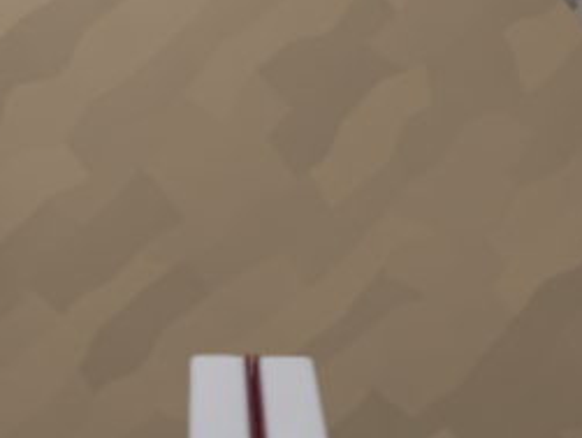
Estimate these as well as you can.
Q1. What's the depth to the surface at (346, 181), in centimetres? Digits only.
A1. 22.9

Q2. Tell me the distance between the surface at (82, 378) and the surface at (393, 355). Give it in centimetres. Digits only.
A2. 10.6

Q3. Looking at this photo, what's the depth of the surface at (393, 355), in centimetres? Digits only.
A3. 24.1

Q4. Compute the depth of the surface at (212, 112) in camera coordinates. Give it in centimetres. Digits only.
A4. 21.5

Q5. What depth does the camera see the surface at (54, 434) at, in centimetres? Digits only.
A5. 21.7

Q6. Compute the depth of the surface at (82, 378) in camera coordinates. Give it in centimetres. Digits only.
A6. 21.7

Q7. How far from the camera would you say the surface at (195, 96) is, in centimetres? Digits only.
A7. 21.3

